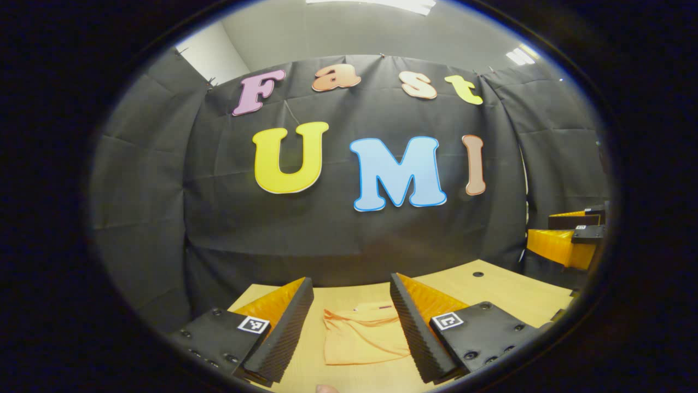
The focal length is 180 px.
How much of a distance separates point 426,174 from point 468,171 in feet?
0.802

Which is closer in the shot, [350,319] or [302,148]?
[350,319]

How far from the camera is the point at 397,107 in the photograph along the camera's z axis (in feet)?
2.262

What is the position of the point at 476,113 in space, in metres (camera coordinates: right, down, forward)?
(0.696, -0.523, 0.662)

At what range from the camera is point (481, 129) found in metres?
0.662

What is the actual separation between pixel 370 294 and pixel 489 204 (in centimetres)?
71.3

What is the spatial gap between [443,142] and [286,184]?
0.722 metres

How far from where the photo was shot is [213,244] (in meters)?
0.612

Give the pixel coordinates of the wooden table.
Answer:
[491,286]

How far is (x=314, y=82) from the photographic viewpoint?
2.249 feet

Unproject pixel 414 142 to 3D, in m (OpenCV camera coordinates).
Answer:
(0.279, -0.264, 0.682)

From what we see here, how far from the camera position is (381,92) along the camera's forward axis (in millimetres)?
686

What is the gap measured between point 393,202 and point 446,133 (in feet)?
1.531

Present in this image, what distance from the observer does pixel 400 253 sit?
2.233 feet

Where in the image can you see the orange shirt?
[363,339]

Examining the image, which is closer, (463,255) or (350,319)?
(350,319)

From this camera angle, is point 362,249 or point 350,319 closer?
point 350,319

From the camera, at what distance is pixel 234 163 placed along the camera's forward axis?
64.6 cm

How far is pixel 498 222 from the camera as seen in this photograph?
0.626 meters
